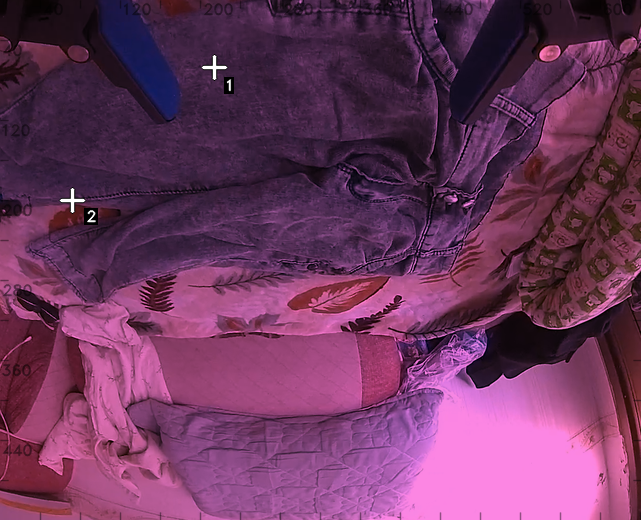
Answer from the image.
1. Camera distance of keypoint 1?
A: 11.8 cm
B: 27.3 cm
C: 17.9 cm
C: 17.9 cm
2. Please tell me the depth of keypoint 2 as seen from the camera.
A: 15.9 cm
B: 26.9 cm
B: 26.9 cm
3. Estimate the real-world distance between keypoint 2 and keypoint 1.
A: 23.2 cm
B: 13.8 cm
A: 23.2 cm
